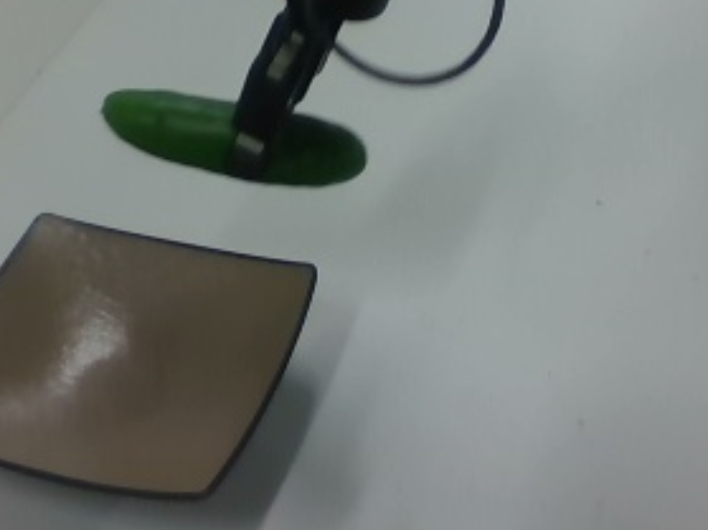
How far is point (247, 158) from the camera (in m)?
0.911
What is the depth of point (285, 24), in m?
0.856
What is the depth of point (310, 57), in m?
0.885
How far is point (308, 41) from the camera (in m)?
0.856
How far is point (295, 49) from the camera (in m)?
0.856
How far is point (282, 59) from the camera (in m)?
0.849
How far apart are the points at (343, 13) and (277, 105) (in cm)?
6.2
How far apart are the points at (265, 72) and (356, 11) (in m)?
0.061
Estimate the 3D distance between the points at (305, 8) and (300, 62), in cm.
3.4
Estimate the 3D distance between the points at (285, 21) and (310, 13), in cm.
1.6
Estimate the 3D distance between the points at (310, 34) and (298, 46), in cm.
1.1
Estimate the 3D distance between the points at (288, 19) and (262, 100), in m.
0.047
